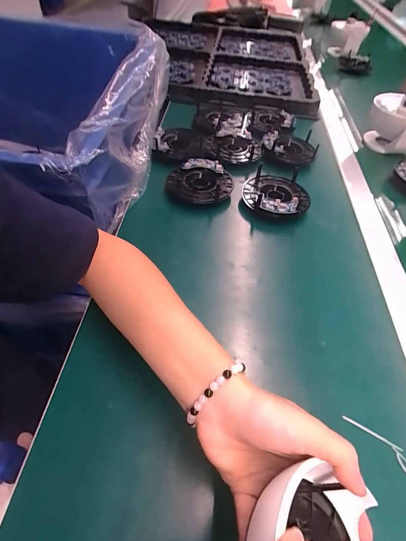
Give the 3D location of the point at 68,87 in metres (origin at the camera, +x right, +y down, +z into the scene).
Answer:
(-0.297, -0.403, 0.661)

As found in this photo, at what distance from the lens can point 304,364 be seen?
1.003 ft

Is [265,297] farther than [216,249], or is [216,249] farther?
[216,249]

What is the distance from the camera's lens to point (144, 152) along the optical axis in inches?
18.93

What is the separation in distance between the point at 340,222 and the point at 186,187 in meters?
0.237

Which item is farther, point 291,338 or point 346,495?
point 291,338

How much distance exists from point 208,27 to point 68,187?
1.101 metres

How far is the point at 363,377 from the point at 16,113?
0.873 metres

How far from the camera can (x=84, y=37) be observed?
0.589 m

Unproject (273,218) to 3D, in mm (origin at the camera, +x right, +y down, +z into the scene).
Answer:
(101, -75, 429)

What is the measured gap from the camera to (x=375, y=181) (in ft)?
2.228

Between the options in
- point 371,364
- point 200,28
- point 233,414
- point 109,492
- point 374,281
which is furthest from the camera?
point 200,28

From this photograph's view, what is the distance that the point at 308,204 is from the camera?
0.449 meters

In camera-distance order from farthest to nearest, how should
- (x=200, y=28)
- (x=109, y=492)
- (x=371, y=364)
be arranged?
(x=200, y=28) > (x=371, y=364) > (x=109, y=492)

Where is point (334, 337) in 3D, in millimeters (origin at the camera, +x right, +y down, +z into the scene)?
(142, 72, 325)

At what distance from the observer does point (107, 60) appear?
578 mm

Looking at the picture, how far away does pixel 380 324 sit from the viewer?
339 mm

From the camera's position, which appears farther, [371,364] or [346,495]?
[371,364]

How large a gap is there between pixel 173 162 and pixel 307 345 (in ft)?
1.176

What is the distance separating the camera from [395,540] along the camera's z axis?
22.5 cm

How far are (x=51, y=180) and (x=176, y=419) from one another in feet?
0.902

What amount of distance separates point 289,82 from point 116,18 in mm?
460

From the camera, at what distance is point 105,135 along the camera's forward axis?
13.36 inches
